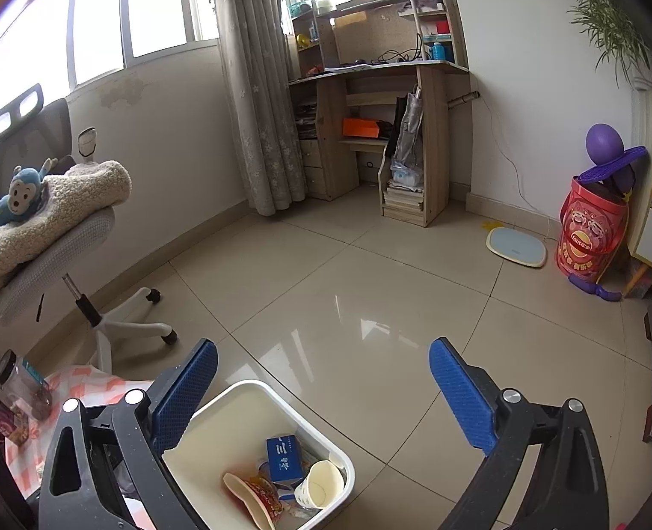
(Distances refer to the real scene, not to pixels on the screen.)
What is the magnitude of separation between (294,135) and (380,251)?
778 mm

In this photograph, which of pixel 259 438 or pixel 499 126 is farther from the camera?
pixel 499 126

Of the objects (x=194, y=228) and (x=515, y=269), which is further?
(x=194, y=228)

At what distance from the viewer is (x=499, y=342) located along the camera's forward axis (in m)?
0.58

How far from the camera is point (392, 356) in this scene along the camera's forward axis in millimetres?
637

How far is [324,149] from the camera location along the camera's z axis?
1323mm

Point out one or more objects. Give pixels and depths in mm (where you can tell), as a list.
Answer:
- small blue carton (284,458): 371 mm
- wooden desk (433,146): 935 mm
- red snack wrapper (261,492)
- white paper cup (321,483): 294 mm

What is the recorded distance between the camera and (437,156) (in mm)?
988

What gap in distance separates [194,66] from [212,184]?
696mm

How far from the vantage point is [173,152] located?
109.1cm

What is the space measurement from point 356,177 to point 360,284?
926 mm

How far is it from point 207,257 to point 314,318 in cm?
69.3

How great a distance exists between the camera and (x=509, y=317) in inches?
25.06

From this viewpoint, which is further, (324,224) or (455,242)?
(324,224)

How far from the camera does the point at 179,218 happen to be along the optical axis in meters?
1.23

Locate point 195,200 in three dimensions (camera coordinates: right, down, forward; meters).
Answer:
(-0.702, -0.348, 1.269)

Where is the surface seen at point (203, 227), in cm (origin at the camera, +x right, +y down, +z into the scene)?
(-67.6, -20.9, 134.0)

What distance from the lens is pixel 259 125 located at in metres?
1.10
